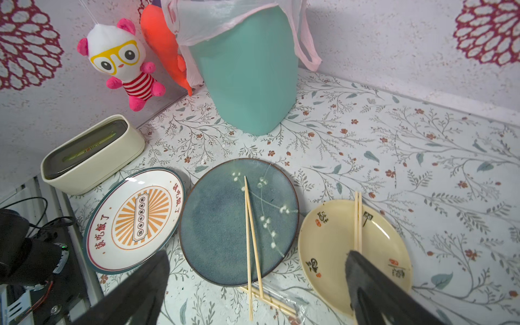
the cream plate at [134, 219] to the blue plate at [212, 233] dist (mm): 177
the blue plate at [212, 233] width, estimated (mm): 207
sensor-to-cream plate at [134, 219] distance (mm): 371
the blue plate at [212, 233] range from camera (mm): 325
